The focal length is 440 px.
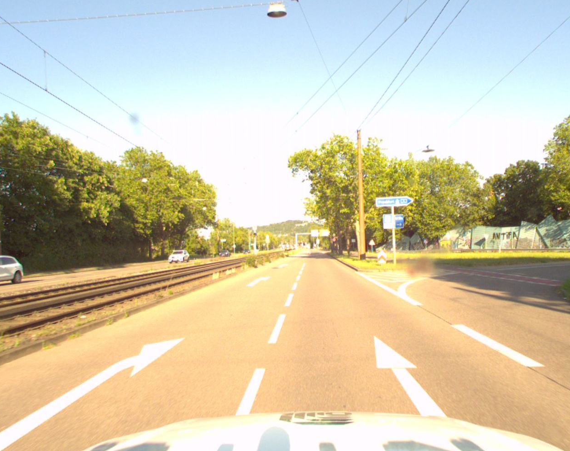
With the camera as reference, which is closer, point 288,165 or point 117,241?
point 288,165

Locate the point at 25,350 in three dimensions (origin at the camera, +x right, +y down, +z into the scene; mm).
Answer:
(-3792, 1823, 6676)

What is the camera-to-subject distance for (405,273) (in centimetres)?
2392

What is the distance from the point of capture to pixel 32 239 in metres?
45.8

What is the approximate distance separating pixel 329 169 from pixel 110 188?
30362mm

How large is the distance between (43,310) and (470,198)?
74583 millimetres

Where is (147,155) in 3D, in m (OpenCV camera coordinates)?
(-21.44, -10.82, 71.81)

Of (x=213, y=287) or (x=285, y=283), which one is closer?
(x=213, y=287)

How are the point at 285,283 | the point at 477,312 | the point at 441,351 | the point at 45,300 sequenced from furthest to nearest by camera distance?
1. the point at 285,283
2. the point at 45,300
3. the point at 477,312
4. the point at 441,351

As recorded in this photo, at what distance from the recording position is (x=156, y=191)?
227 ft

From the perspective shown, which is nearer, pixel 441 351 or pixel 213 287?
pixel 441 351

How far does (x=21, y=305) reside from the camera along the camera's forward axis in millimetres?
13555

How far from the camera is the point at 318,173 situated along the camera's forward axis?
4493 centimetres

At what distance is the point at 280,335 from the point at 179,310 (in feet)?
14.1

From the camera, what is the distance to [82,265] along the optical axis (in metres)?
52.5

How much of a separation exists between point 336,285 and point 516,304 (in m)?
7.36

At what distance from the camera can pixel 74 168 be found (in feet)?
167

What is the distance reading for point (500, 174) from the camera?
75668mm

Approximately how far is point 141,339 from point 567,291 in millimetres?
12946

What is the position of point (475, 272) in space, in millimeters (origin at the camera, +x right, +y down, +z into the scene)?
(11234, 2703, 25236)

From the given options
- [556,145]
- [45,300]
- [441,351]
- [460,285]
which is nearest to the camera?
[441,351]

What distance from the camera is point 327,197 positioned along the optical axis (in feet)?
166

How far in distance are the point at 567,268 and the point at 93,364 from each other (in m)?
28.4
